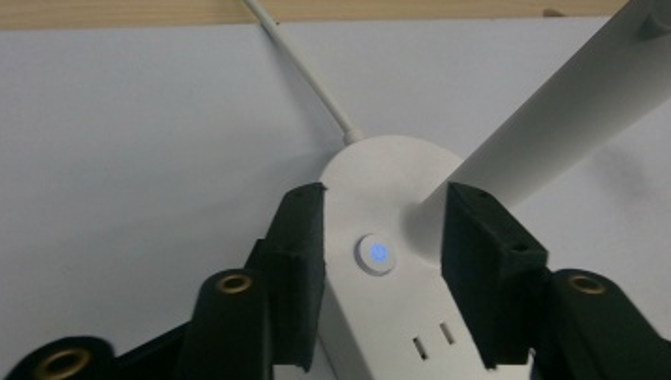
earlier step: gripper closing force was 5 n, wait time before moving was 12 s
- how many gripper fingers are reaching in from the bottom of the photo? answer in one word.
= two
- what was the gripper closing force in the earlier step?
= it was 5 n
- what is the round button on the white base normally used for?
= it's normally used for turning the device on or off.
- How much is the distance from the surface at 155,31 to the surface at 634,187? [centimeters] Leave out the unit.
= 32.7
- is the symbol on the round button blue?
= yes, the symbol on the button is blue.
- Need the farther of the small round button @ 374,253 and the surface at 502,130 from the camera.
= small round button @ 374,253
